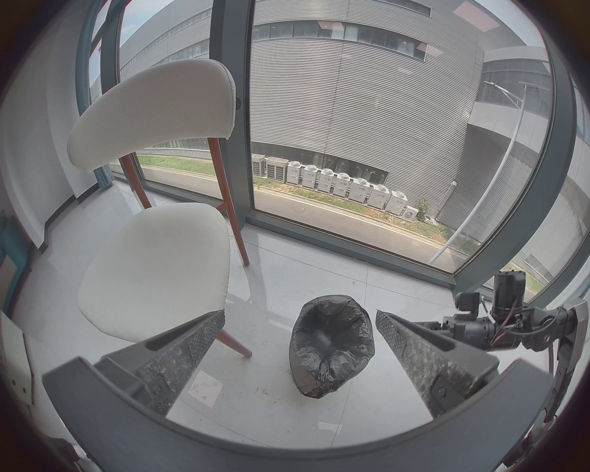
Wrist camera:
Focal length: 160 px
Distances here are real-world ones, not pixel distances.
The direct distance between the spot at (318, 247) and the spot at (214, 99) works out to 0.801 meters.
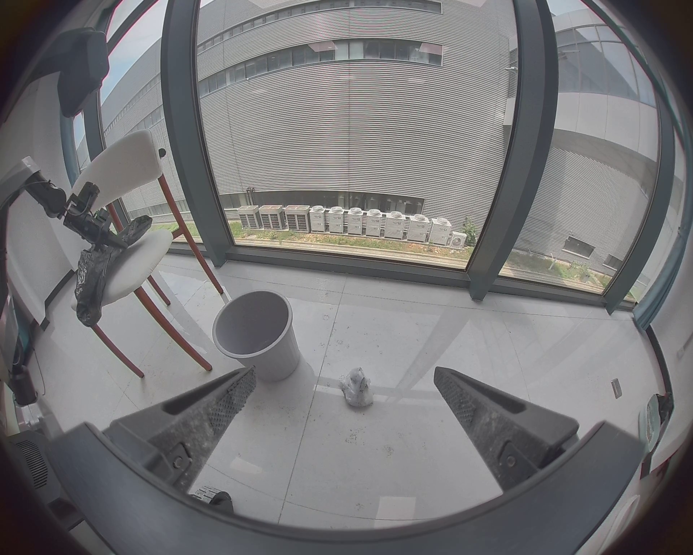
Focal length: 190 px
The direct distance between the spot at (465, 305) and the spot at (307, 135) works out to 0.998 meters.
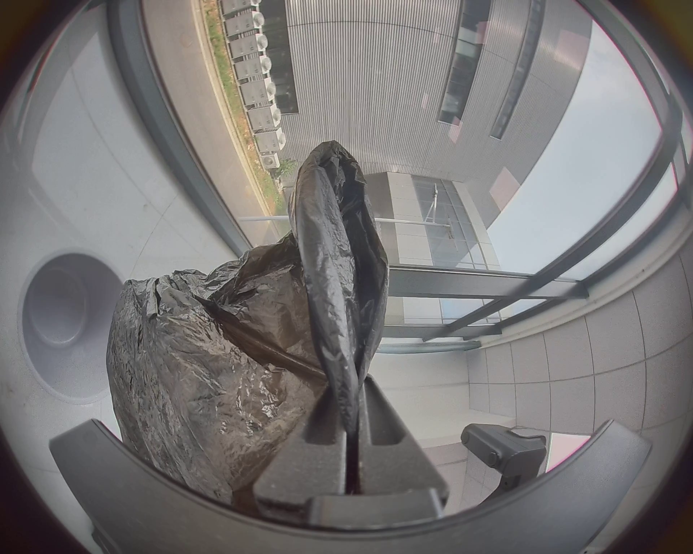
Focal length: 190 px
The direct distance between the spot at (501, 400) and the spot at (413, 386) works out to 1.307 meters.
